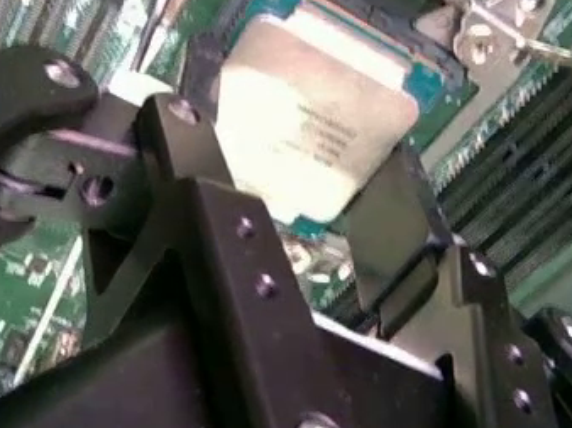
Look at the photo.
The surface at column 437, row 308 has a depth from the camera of 11 cm.
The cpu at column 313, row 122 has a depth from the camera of 15 cm.
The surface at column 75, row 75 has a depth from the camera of 10 cm.
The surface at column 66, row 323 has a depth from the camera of 20 cm.
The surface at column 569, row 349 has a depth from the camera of 11 cm.
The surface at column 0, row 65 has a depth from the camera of 10 cm.
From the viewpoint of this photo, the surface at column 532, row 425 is 9 cm away.
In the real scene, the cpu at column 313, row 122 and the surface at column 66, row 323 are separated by 10 cm, point to point.
